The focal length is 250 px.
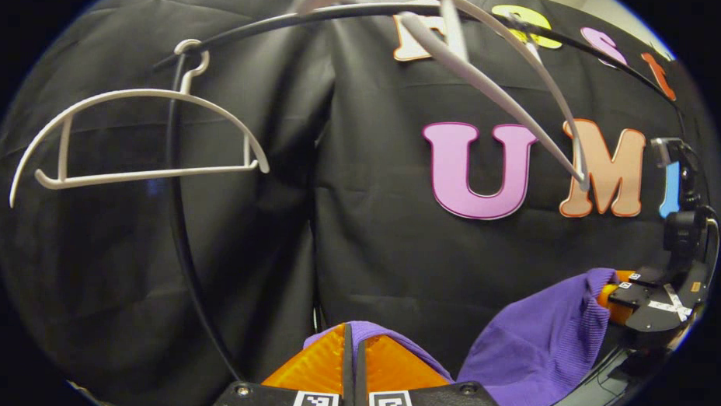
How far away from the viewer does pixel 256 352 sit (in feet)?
1.753

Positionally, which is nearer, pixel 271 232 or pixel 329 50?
pixel 271 232

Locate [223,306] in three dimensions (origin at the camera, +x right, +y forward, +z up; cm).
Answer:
(-31.9, 46.8, -26.9)

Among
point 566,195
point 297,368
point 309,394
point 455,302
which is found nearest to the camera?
point 309,394

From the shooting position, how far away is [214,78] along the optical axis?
407mm

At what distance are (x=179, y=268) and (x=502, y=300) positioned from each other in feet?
2.659

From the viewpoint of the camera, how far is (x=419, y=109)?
615 mm

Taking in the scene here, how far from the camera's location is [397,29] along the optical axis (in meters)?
0.594

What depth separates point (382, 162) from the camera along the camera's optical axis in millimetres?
676

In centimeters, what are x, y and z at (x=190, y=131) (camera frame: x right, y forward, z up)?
(-33.5, 39.2, 16.5)

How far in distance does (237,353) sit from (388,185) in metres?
0.671

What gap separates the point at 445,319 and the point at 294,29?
111.0 centimetres

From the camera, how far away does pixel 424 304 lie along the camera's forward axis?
0.659 metres

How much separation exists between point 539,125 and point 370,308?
770mm

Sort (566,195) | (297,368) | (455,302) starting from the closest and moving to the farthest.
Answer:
(297,368), (566,195), (455,302)

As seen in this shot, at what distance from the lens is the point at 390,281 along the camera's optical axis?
695mm

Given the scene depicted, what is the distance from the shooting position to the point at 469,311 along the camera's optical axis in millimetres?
611

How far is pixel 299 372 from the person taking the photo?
0.080 m

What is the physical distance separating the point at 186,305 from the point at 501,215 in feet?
2.581

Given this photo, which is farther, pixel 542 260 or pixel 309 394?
pixel 542 260

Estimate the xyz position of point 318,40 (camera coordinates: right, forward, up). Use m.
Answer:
(-0.138, 0.661, 0.622)

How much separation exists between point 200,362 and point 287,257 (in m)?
0.424

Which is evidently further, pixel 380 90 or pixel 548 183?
pixel 380 90
